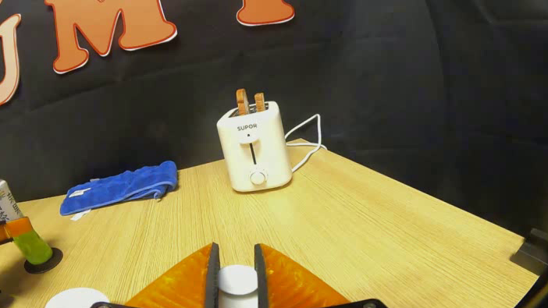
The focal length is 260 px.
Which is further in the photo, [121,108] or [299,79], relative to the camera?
[299,79]

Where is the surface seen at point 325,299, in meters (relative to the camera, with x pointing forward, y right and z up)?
(0.087, 0.024, -0.068)

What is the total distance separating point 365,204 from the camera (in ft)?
1.104

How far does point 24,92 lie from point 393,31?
1036mm

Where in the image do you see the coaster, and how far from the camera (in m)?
(42, 260), 0.229 m

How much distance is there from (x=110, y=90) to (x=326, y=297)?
653mm

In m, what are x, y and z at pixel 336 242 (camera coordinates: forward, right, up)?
(0.271, 0.076, -0.117)

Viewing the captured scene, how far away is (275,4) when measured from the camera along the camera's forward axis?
0.546 metres

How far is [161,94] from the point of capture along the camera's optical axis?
0.557 m

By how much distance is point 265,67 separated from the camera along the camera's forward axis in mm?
606

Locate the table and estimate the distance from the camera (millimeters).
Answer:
(356, 224), 298 millimeters

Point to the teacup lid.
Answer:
[236,281]

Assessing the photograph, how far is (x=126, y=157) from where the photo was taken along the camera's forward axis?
0.586m

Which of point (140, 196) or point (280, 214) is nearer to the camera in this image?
point (280, 214)

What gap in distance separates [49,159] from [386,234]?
0.816 m

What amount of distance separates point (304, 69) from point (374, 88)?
0.198m

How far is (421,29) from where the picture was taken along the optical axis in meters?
0.485

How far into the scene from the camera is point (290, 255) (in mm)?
267

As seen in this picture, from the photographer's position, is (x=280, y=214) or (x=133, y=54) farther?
(x=133, y=54)

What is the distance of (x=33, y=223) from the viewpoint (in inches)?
14.96
